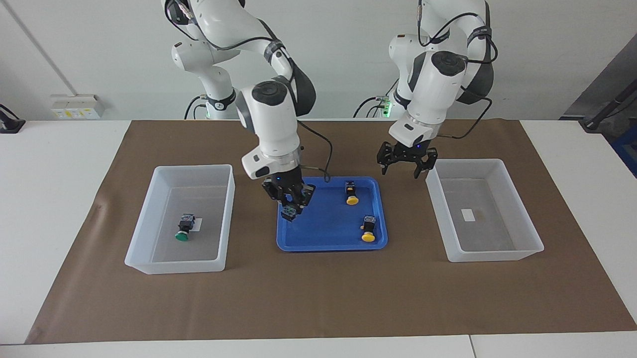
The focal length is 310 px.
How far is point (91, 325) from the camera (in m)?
0.785
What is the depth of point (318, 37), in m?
1.620
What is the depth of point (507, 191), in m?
0.988
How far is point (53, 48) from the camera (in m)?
1.598
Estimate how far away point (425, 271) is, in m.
0.886
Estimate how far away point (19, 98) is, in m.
1.825
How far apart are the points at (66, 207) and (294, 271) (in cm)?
76.9
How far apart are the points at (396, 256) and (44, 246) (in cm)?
104.6
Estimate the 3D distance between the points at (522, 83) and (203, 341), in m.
2.202
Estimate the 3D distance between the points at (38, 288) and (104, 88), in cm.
139.3
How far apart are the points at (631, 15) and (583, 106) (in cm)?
95.2
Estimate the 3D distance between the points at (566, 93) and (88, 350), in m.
2.724
